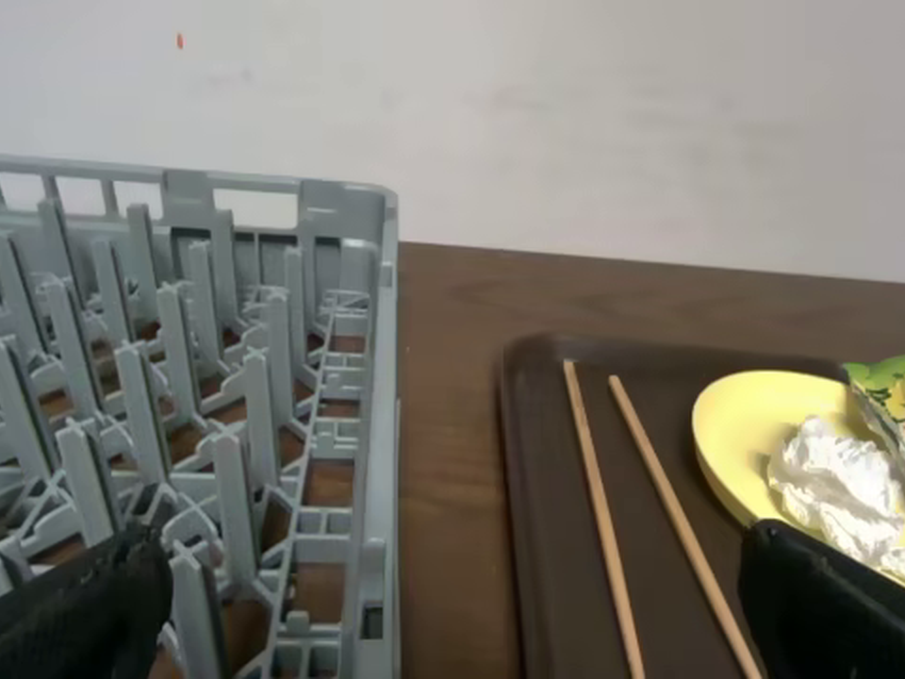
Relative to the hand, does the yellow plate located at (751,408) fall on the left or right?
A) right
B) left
A
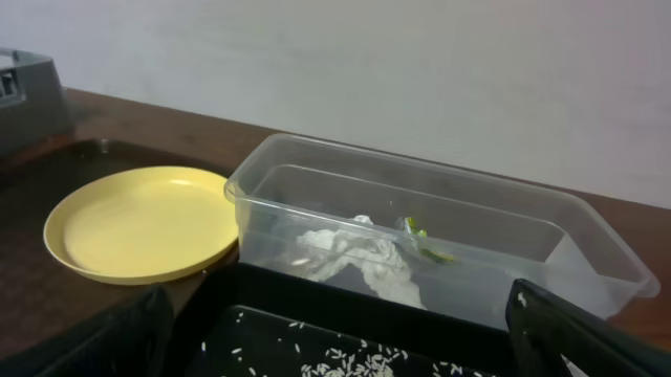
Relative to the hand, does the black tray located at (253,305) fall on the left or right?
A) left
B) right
A
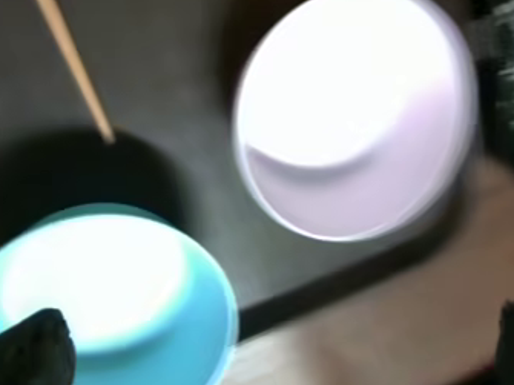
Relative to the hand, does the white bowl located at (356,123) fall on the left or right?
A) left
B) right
B
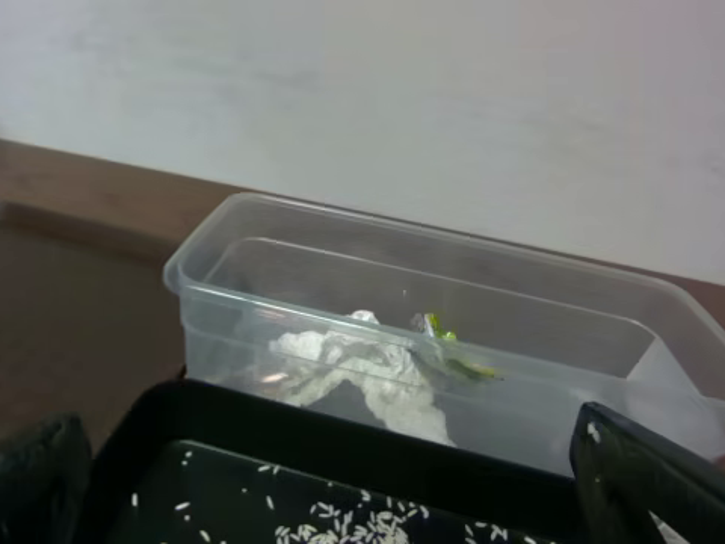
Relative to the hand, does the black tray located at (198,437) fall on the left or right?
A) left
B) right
A
